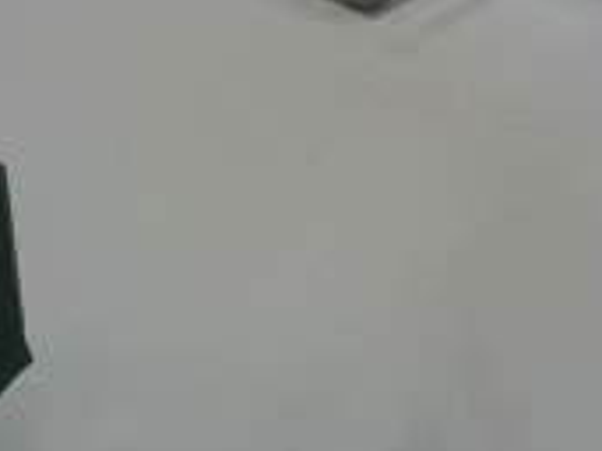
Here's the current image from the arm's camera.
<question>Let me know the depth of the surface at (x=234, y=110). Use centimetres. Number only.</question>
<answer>28.4</answer>
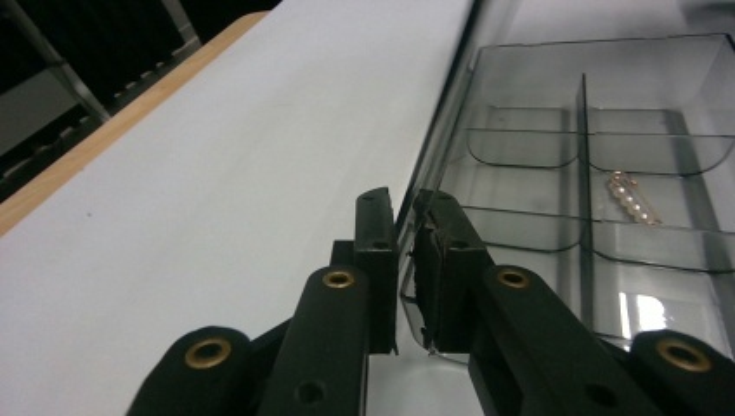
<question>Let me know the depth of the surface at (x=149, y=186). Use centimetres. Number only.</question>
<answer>28.4</answer>
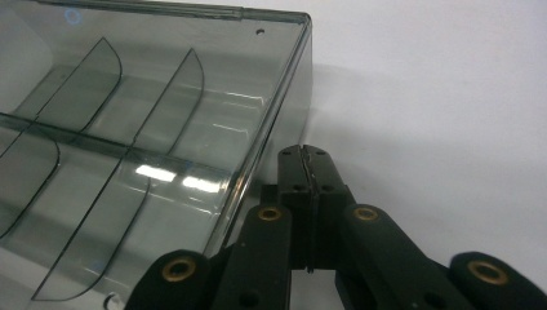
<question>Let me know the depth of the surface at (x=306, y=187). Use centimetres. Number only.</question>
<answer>7.9</answer>
